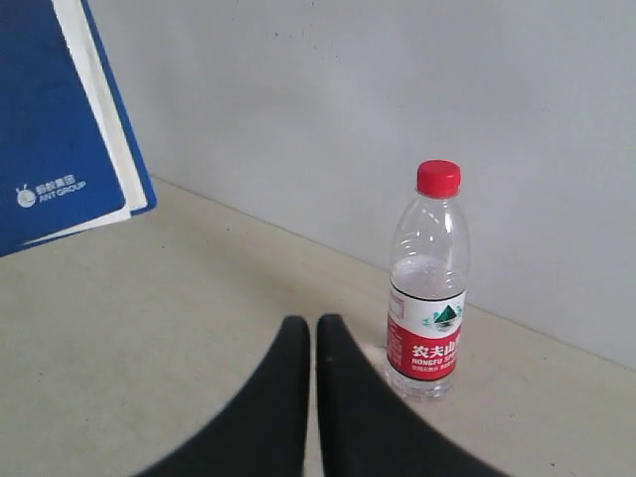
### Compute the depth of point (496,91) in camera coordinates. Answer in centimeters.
46.9 centimeters or so.

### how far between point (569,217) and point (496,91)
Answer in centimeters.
About 13.9 centimeters apart.

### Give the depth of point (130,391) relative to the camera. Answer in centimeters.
48.4 centimeters.

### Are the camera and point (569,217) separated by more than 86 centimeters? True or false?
False.

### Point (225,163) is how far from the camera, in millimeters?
Its depth is about 782 millimeters.

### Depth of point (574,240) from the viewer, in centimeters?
Estimated at 47.9 centimeters.

